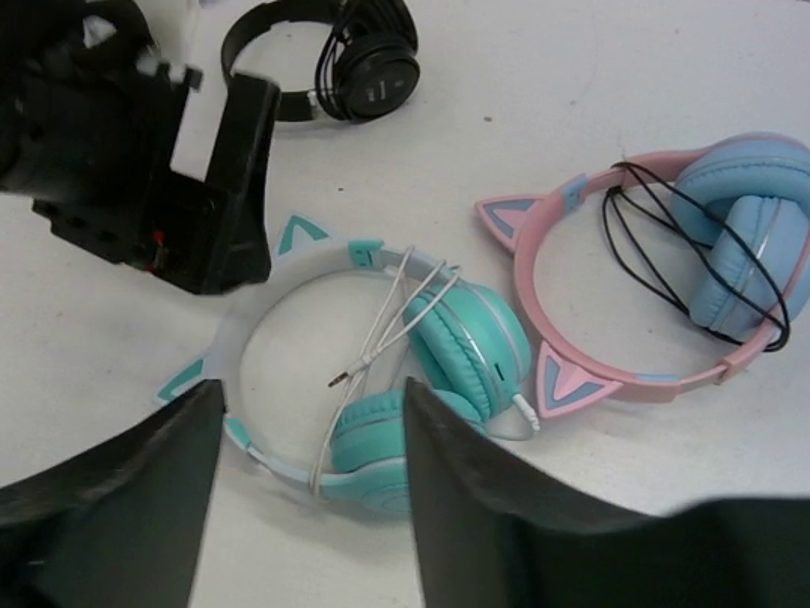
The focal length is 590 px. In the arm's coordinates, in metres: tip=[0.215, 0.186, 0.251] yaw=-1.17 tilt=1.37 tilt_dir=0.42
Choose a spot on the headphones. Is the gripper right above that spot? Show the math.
Headphones: pixel (374, 375)
Going straight down, the gripper lands at: (363, 537)
Gap right in the picture ≈ 0.008 m
Gap up in the picture ≈ 0.106 m
Picture right, in the arm's axes = (cos(yaw), sin(yaw)) = (cos(-1.17), sin(-1.17)) = (0.390, -0.921)
Picture up, in the arm's axes = (-sin(yaw), cos(yaw)) = (0.921, 0.390)
Move = gap right · picture right + gap up · picture up = 0.008 · (0.390, -0.921) + 0.106 · (0.921, 0.390) = (0.101, 0.034) m
Target = tip + move = (0.215, 0.186) + (0.101, 0.034) = (0.316, 0.220) m
Length of the move = √(0.101² + 0.034²) = 0.107 m
Lined up (within 0.02 m)? 0.107 ≥ 0.02, so no
